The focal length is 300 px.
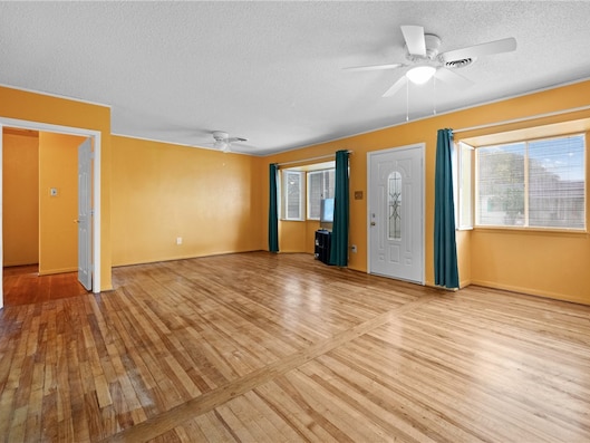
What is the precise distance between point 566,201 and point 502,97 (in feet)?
5.11

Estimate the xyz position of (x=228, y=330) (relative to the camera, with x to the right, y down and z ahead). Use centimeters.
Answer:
(-63, 104, 288)

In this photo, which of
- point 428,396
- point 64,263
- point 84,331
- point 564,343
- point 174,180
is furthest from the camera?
point 174,180

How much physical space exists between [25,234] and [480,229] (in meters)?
8.46

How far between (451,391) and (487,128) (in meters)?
3.37

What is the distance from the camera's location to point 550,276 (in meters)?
3.63

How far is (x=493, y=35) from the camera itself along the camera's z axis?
2290 mm

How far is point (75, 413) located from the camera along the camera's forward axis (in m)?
1.76

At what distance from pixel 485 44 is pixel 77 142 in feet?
20.7

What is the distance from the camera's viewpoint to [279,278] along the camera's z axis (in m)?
4.95

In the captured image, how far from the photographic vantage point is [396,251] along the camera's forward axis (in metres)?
4.82

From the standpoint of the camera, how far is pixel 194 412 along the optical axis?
1738mm

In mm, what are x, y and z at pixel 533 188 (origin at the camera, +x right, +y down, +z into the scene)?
(3278, -459, 3893)

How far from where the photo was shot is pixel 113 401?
1864mm

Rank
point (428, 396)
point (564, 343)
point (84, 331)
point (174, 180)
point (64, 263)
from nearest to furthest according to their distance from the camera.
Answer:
point (428, 396), point (564, 343), point (84, 331), point (64, 263), point (174, 180)

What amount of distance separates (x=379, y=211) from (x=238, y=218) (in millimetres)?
3883

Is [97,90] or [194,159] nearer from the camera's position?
[97,90]

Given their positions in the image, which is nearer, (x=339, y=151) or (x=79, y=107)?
(x=79, y=107)

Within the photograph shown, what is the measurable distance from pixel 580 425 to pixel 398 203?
3.56 m

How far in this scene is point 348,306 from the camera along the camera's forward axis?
11.5 feet

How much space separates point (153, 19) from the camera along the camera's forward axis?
2.26 m

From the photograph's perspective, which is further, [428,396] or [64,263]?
[64,263]

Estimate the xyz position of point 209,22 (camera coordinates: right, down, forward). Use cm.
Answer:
(-64, -149, 228)
